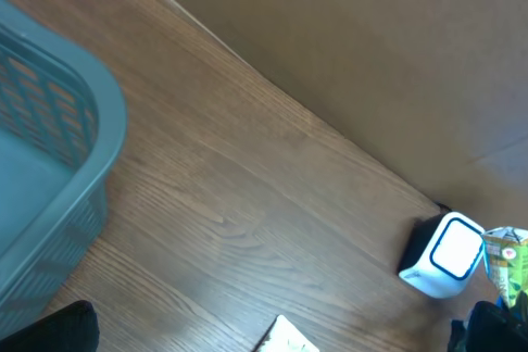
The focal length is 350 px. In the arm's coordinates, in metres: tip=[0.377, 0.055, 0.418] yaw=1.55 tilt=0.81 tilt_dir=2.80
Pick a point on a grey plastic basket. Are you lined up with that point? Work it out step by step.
Grey plastic basket: at (27, 120)
Where the gripper would land if lowered vertically: (177, 309)
Offset right in the image ≈ -0.186 m
Offset up in the image ≈ 0.200 m
Image right, in the arm's axes = (cos(yaw), sin(yaw)) = (cos(1.55), sin(1.55)) = (0.021, 1.000)
Image up, in the arm's axes = (-sin(yaw), cos(yaw)) = (-1.000, 0.021)
Move = offset right × image right + offset up × image up = -0.186 × (0.021, 1.000) + 0.200 × (-1.000, 0.021) = (-0.204, -0.182) m
New position = tip + move = (0.377, 0.055) + (-0.204, -0.182) = (0.173, -0.127) m
Distance to move = √((-0.204)² + (-0.182)²) = 0.273 m
Lined up (within 0.02 m)? 0.273 ≥ 0.02, so no
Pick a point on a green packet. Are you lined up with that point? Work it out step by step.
Green packet: at (510, 242)
Where the gripper would land if lowered vertically: (177, 309)
Offset right in the image ≈ 0.366 m
Offset up in the image ≈ 0.078 m
Image right, in the arm's axes = (cos(yaw), sin(yaw)) = (cos(1.55), sin(1.55)) = (0.021, 1.000)
Image up, in the arm's axes = (-sin(yaw), cos(yaw)) = (-1.000, 0.021)
Move = offset right × image right + offset up × image up = 0.366 × (0.021, 1.000) + 0.078 × (-1.000, 0.021) = (-0.070, 0.368) m
New position = tip + move = (0.377, 0.055) + (-0.070, 0.368) = (0.307, 0.423) m
Distance to move = √((-0.070)² + 0.368²) = 0.375 m
Lined up (within 0.02 m)? 0.375 ≥ 0.02, so no
